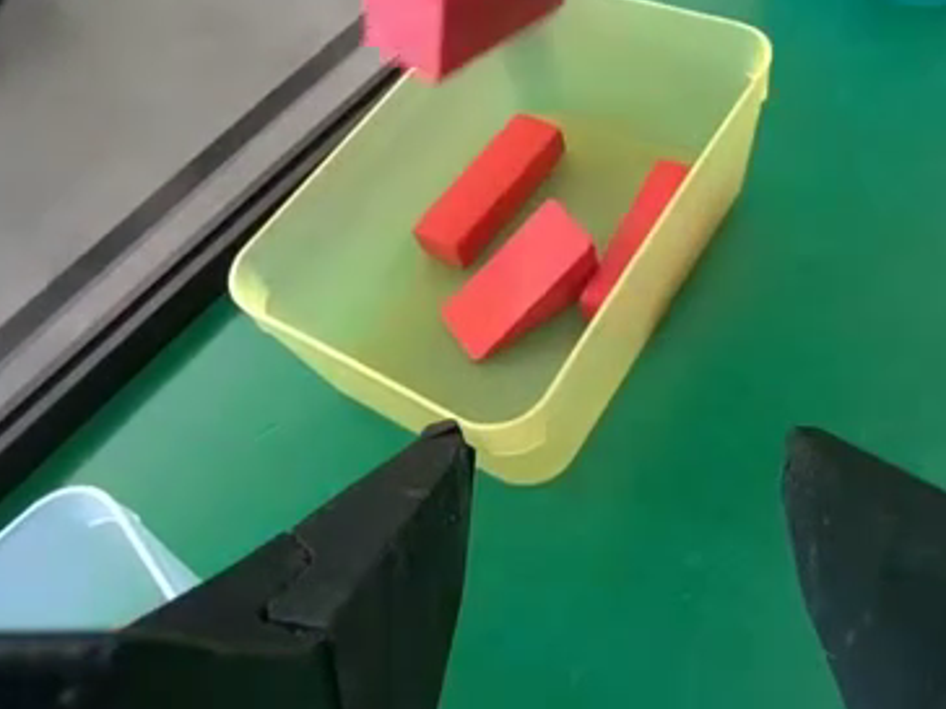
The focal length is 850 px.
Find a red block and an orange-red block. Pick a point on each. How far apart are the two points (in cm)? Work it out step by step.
Red block: pixel (526, 284), depth ≈ 32.1 cm
Orange-red block: pixel (450, 3), depth ≈ 22.0 cm
Gap in the image plane ≈ 7.2 cm
Depth gap = 32.1 - 22.0 = 10.1 cm
Straight-line distance = √(gap in the image plane² + depth gap²) = √(7.2² + 10.1²) = 12.4 cm
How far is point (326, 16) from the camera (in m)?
1.881
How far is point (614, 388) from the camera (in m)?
0.306
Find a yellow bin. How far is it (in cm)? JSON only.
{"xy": [640, 71], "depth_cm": 34.8}
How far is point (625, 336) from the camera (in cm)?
28.6
